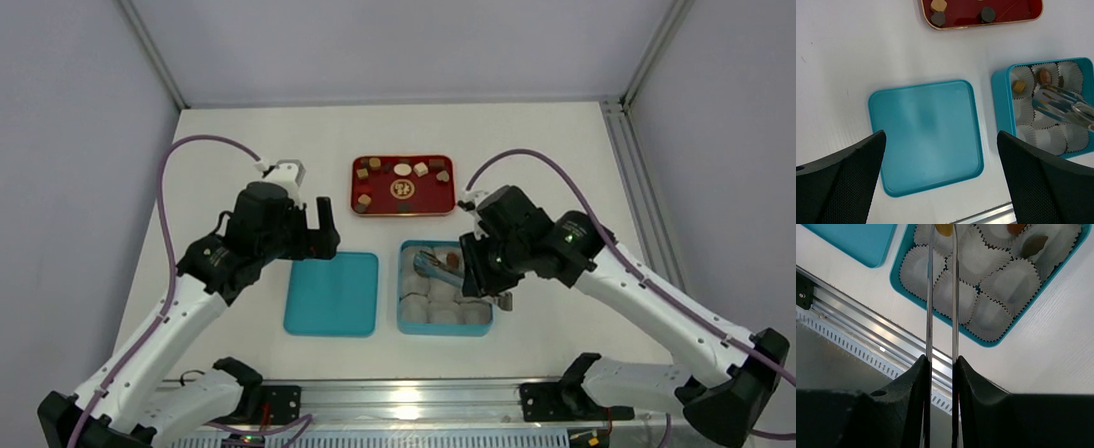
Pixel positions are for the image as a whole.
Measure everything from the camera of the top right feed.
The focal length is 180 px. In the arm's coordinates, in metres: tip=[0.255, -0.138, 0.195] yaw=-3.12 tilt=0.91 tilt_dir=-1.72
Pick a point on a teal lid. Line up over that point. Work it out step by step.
Teal lid: pixel (926, 135)
Spot straight below the gripper: (920, 124)
Error right in the picture ≈ 0.012 m
Error up in the picture ≈ -0.019 m
Picture right, in the arm's axes = (cos(yaw), sin(yaw)) = (cos(-3.12), sin(-3.12)) = (-1.000, -0.022)
Picture up, in the arm's axes = (-sin(yaw), cos(yaw)) = (0.022, -1.000)
Move = error right × picture right + error up × picture up = 0.012 × (-1.000, -0.022) + (-0.019) × (0.022, -1.000) = (-0.012, 0.019) m
Target = tip + move = (0.255, -0.138) + (-0.012, 0.019) = (0.243, -0.119) m
Distance to move = √((-0.012)² + 0.019²) = 0.022 m
Already lined up (within 0.02 m)? 0.022 ≥ 0.02, so no
